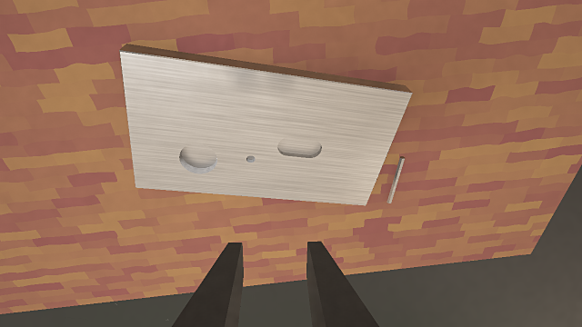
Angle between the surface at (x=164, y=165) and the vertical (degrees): 90
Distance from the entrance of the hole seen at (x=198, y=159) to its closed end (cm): 0.6
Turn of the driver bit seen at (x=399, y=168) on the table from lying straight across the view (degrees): 87
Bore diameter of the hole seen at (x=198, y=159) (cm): 2.1
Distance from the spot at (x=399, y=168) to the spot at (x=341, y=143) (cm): 5.1
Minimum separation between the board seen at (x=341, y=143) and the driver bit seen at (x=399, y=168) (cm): 1.5
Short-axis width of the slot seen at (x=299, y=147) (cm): 1.3
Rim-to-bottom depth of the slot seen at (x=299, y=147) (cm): 0.3
